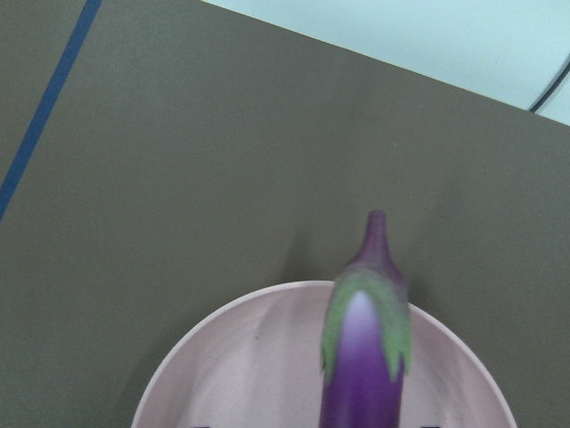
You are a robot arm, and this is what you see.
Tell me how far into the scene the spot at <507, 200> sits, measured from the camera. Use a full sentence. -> In this image, the depth of the spot at <507, 200> is roughly 237 mm.
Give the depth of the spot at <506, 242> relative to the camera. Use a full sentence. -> Measured from the camera, the spot at <506, 242> is 235 mm away.
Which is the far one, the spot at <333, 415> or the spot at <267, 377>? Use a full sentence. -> Of the spot at <333, 415> and the spot at <267, 377>, the one farther from the camera is the spot at <267, 377>.
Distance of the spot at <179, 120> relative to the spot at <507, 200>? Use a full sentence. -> The 3D distance between the spot at <507, 200> and the spot at <179, 120> comes to 203 mm.
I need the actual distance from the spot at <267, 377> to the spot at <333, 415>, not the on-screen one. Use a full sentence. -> Measured point to point, the spot at <267, 377> and the spot at <333, 415> are 63 mm apart.
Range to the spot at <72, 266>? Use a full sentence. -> From where the picture was taken, the spot at <72, 266> is about 260 mm away.
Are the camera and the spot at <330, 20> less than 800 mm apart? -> Yes.
